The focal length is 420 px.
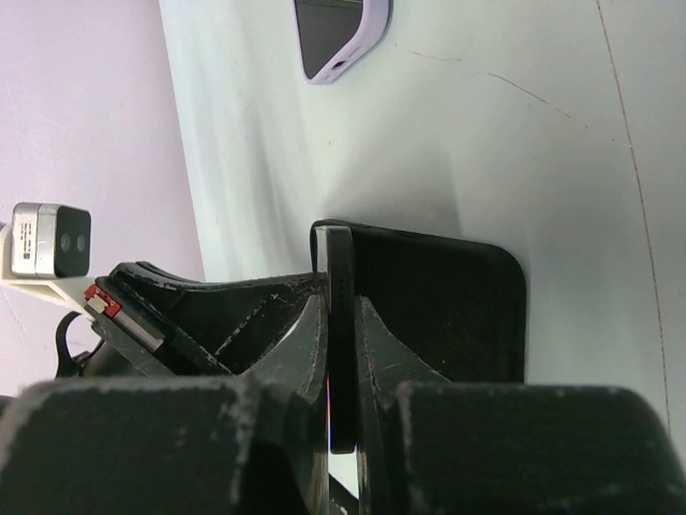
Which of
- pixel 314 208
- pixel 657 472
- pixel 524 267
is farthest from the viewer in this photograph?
pixel 314 208

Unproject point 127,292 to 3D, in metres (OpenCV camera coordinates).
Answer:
(-0.124, 0.023, 0.239)

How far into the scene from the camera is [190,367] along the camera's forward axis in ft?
0.779

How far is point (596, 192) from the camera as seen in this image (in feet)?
0.377

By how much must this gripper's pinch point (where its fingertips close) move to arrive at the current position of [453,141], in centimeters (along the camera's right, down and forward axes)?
(4.4, -5.9, 1.0)

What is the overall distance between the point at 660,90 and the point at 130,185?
76.1 cm

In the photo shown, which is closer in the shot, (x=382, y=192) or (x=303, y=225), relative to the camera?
(x=382, y=192)

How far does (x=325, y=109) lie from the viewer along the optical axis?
0.249 metres

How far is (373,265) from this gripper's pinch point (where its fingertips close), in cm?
5.3

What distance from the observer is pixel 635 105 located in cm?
10.3

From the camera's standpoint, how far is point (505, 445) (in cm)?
3.1

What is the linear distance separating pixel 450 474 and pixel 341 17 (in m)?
0.204

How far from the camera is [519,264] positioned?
0.464ft

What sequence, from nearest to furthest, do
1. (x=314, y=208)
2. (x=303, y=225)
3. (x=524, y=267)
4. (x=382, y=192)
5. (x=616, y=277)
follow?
(x=616, y=277)
(x=524, y=267)
(x=382, y=192)
(x=314, y=208)
(x=303, y=225)

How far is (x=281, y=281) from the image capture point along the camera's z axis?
267 mm

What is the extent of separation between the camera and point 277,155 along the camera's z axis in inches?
12.99

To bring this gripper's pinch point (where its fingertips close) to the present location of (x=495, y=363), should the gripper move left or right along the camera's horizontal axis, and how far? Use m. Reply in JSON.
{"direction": "right", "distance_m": 0.053}

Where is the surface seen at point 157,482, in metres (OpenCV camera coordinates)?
(-0.013, 0.016, 0.029)

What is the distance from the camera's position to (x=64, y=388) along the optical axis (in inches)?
1.36

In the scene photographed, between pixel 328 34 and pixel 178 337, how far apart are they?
0.181 m

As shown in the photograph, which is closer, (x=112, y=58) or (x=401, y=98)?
(x=401, y=98)

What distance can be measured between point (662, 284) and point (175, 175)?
763 millimetres

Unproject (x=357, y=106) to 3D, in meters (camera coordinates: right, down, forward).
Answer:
(0.007, -0.075, 0.216)

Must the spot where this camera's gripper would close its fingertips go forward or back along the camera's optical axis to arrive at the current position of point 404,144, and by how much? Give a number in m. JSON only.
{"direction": "forward", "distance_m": 0.038}

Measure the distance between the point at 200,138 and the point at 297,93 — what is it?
0.344 meters

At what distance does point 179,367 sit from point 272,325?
0.190ft

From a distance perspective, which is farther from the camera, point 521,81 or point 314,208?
point 314,208
